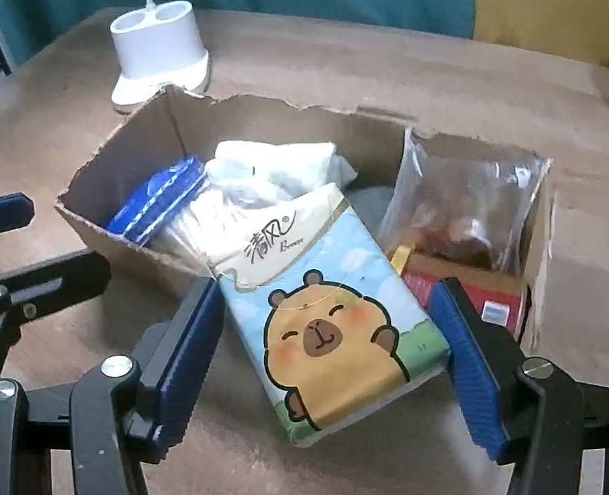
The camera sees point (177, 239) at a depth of 238 millimetres.
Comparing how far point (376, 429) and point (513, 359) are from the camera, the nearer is point (513, 359).
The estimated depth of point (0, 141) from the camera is 385 millimetres.
